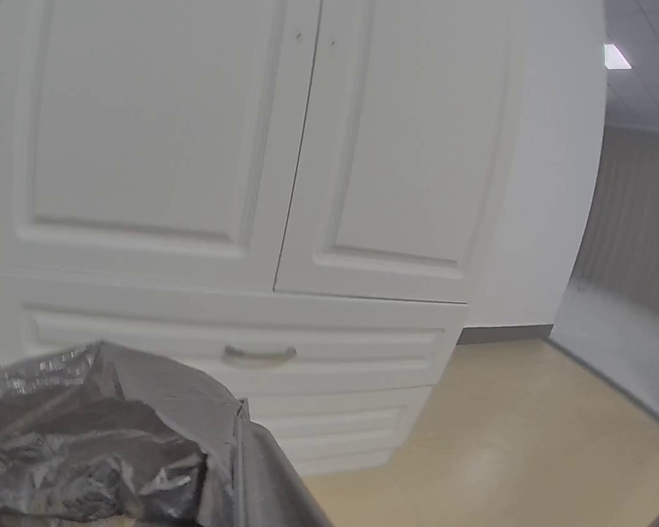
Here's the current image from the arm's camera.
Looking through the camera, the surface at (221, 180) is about 36.7 cm away.
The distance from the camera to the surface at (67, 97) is 25.4 cm.
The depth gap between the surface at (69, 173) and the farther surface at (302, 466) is 34.0 cm.
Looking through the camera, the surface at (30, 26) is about 20.5 cm away.
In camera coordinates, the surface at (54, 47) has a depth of 22.8 cm.
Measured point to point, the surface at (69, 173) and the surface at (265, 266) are 27.7 cm apart.
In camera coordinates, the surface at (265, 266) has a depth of 42.9 cm.
